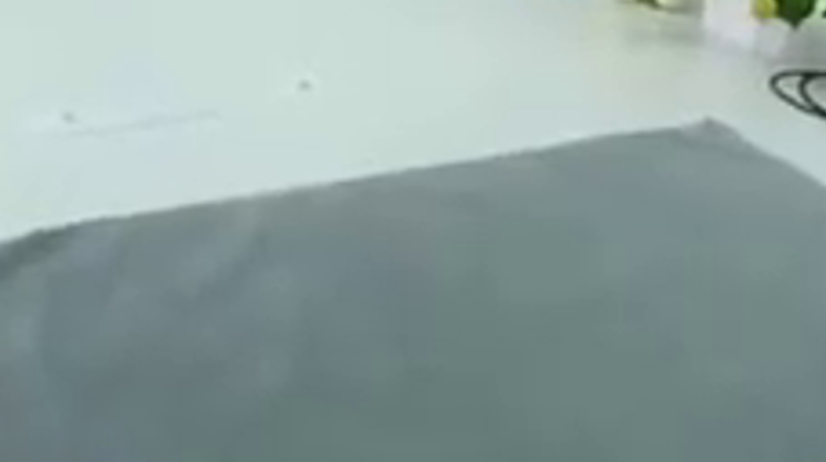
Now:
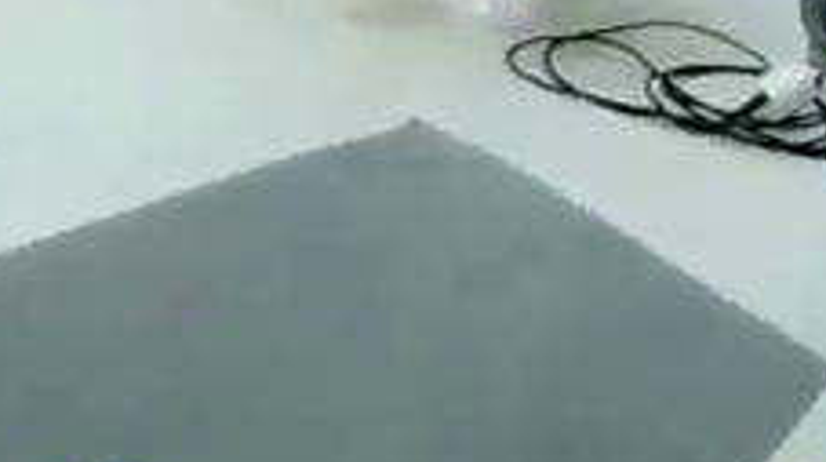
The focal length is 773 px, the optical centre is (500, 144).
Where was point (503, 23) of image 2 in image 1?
[764, 56]
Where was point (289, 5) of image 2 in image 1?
[572, 20]
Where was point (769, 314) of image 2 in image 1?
out of view
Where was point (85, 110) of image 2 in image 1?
[423, 79]
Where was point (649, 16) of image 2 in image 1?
out of view
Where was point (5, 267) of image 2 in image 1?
[387, 185]
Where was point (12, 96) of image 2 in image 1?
[348, 60]
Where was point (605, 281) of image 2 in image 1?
out of view
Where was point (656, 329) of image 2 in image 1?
out of view
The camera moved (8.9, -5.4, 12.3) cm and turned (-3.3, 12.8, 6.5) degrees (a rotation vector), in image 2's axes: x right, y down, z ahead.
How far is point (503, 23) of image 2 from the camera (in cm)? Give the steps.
Same point in image 1: (764, 56)
Lens distortion: too large to triangulate
Estimated depth: about 77.4 cm
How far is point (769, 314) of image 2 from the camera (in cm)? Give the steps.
Same point in image 1: out of view, so can't triangulate
Estimated depth: about 40.4 cm
